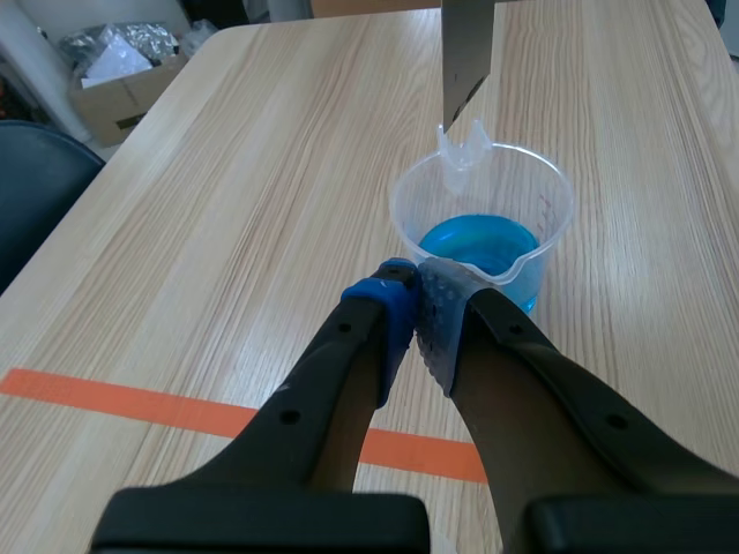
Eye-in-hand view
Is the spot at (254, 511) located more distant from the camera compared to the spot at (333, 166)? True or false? False
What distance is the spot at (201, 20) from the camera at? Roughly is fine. 203 cm
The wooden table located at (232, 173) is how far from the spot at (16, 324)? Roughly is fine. 22 cm
